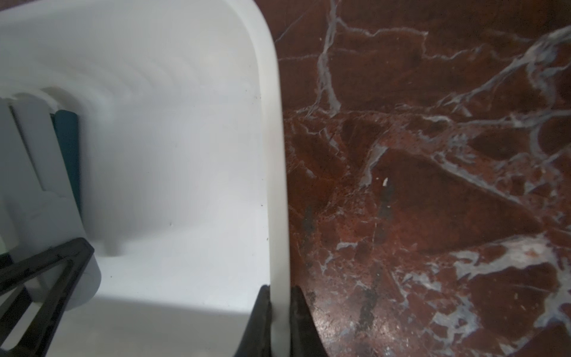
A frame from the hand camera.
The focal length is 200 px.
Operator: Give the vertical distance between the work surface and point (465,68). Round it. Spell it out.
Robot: zero centimetres
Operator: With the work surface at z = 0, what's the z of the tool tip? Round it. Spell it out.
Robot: six centimetres
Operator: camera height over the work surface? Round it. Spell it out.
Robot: fifteen centimetres
